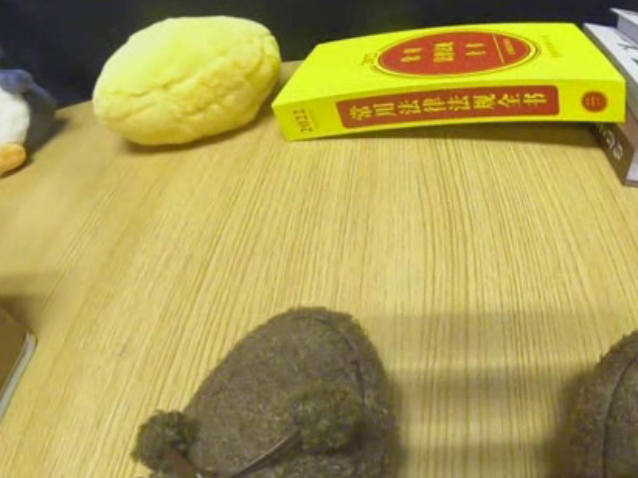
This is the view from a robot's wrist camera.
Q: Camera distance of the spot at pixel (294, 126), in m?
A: I'd say 0.404 m.
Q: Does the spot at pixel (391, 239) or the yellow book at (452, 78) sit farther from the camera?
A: The yellow book at (452, 78) is further.
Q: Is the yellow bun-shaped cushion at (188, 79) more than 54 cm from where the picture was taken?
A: No.
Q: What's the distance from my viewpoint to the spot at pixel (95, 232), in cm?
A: About 37.8 cm from the camera.
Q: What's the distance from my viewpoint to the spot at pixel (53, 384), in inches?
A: Estimated at 10.4 in.
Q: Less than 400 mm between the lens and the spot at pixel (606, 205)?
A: Yes.
